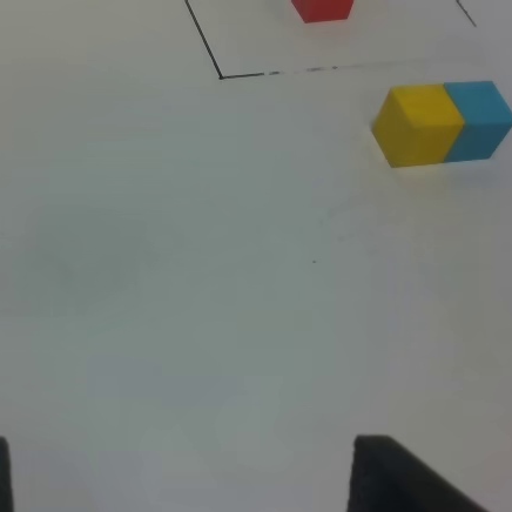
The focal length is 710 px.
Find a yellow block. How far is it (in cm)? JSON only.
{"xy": [418, 123], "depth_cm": 46.0}
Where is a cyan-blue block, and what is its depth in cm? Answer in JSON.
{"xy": [489, 118], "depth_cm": 46.7}
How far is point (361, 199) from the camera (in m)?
0.466
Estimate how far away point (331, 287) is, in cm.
42.3
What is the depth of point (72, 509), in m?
0.337
